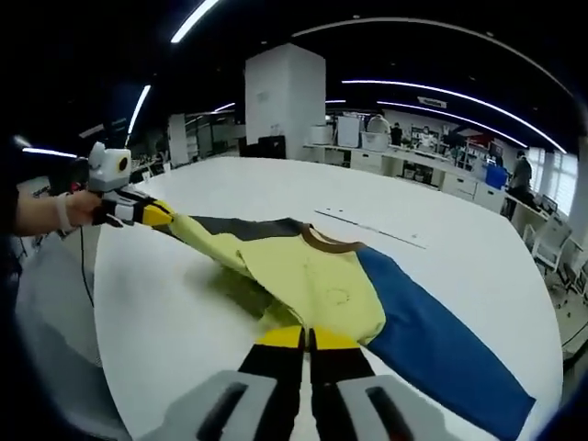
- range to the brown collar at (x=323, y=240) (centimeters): 37.1
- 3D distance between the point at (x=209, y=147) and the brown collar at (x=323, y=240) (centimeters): 633.6
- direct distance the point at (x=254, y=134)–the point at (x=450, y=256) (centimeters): 314.6
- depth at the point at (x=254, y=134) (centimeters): 275.2
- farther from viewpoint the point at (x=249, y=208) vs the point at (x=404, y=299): point at (x=249, y=208)
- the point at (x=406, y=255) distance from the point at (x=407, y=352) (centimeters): 20.7
